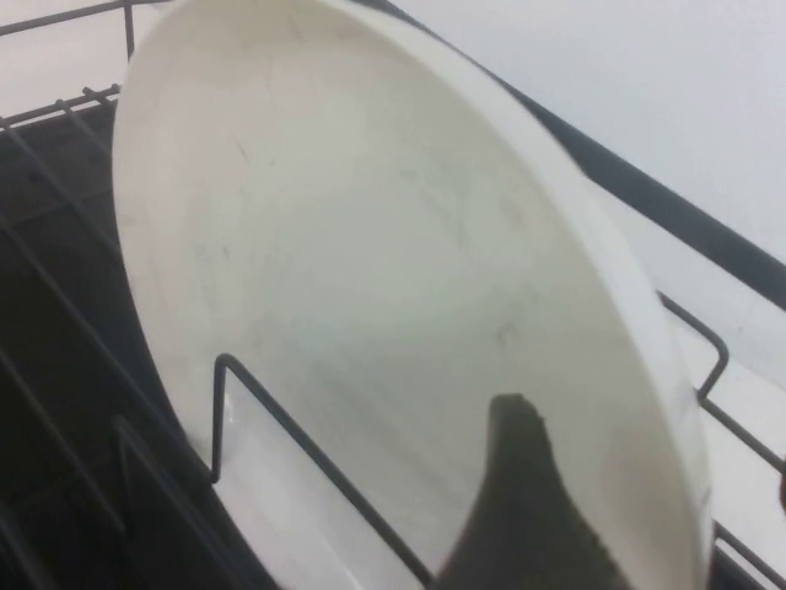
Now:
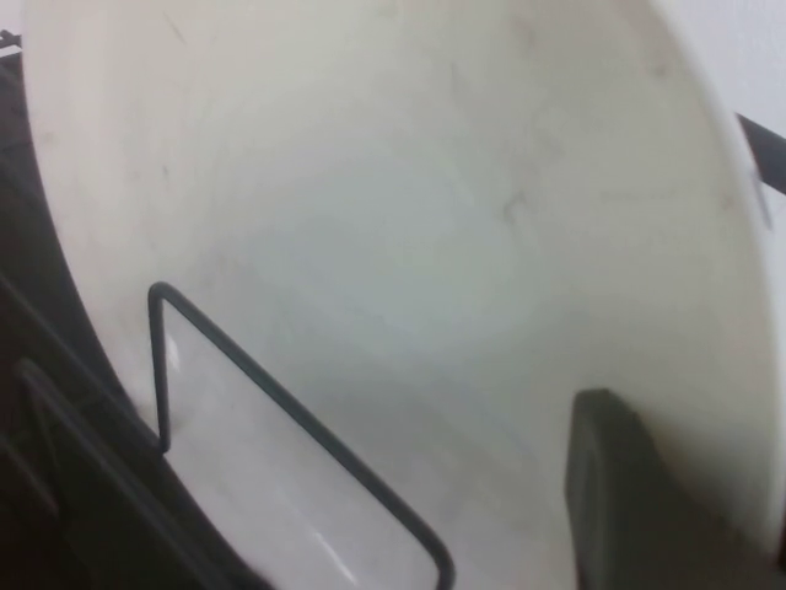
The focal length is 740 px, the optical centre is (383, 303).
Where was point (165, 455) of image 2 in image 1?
[214, 485]
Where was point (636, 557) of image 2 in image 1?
on the gripper
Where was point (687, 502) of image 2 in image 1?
on the gripper
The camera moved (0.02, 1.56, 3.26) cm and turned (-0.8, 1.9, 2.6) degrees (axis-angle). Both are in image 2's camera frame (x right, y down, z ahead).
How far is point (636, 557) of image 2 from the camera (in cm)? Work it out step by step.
Match in image 1: it moves with the camera, so can't triangulate
Estimated depth ≈ 7.2 cm
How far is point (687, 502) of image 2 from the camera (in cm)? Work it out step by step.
Match in image 1: it moves with the camera, so can't triangulate
Estimated depth ≈ 8.2 cm
